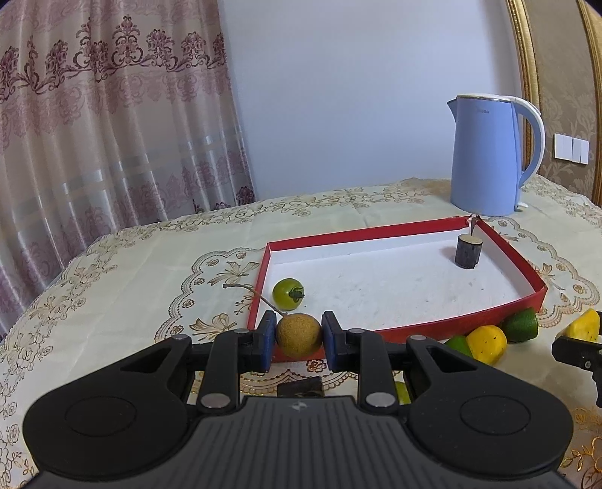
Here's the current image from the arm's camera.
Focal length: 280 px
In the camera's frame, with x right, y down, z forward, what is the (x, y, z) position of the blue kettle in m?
[0.348, -0.137, 0.421]
